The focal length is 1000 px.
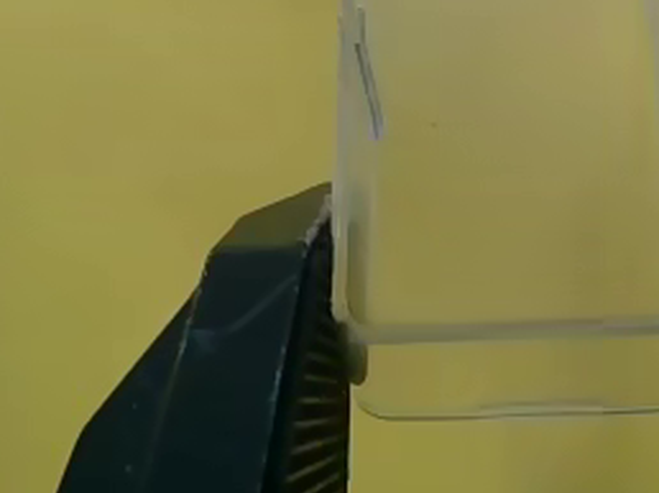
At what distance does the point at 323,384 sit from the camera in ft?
0.25

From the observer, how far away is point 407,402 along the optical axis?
0.09m

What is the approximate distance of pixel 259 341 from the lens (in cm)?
6.9

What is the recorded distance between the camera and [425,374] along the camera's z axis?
8.6cm
